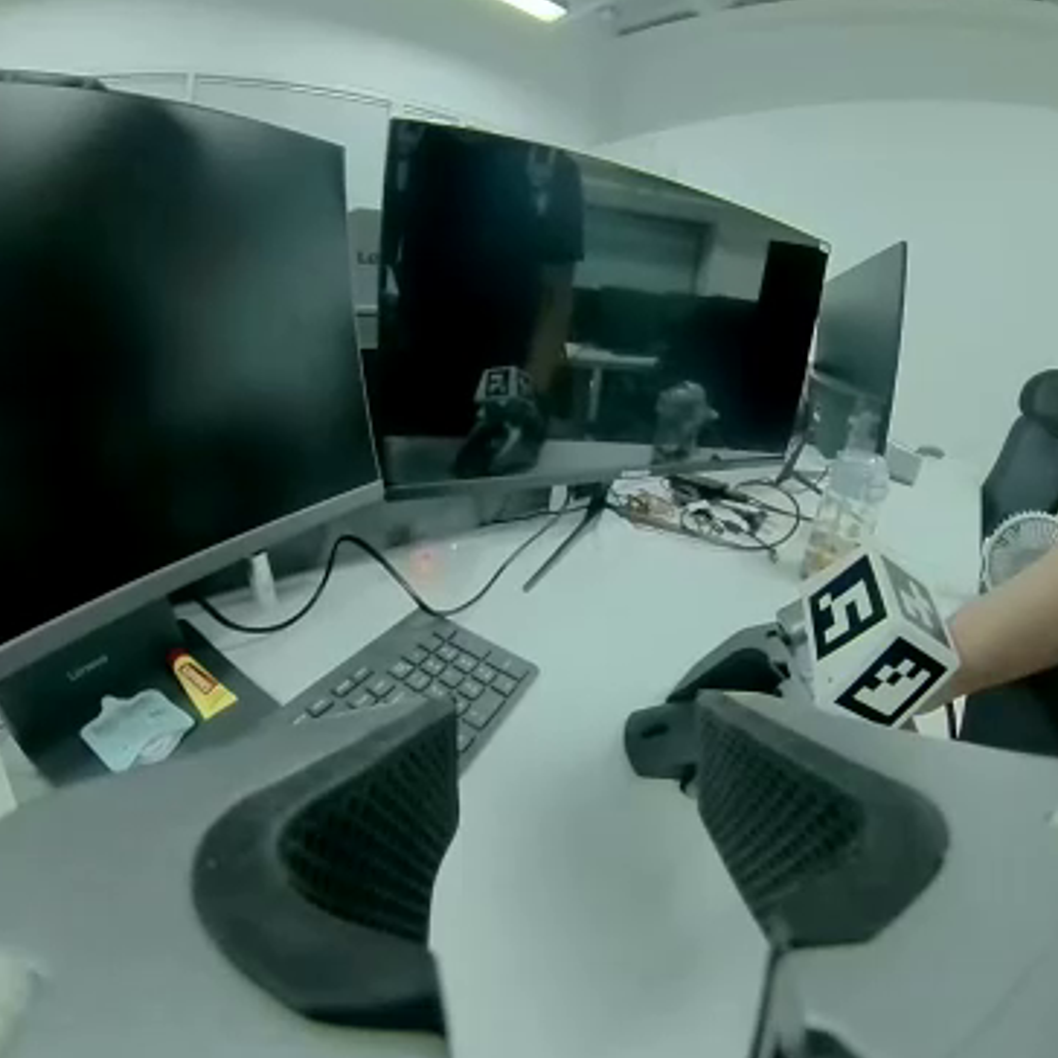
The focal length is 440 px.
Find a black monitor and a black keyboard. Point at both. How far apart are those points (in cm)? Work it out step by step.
Black monitor: at (579, 318), depth ~ 45.6 cm
Black keyboard: at (420, 658), depth ~ 33.9 cm
Gap in the image plane ~ 35.1 cm
Depth gap = 45.6 - 33.9 = 11.7 cm
Total distance = sqrt(gap in the image plane**2 + depth gap**2) = sqrt(35.1**2 + 11.7**2) = 37.0 cm
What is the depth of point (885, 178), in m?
1.947
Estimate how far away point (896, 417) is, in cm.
220.4
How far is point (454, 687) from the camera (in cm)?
32.3
